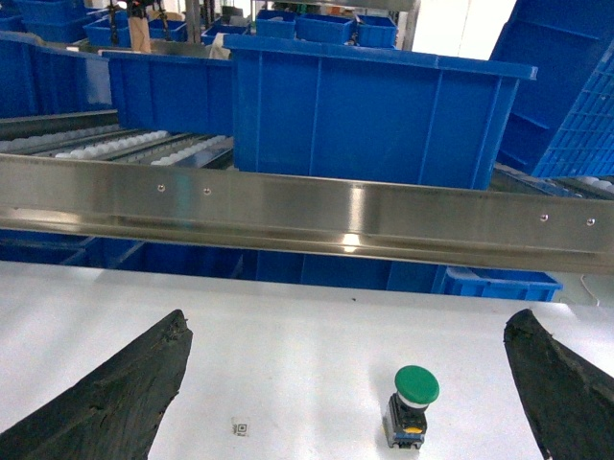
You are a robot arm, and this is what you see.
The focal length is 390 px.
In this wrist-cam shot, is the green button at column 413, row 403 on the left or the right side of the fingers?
Right.
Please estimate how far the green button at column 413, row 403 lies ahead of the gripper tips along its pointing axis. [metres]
0.130 m.
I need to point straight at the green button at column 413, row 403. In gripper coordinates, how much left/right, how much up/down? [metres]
Right 0.074 m; down 0.207 m.
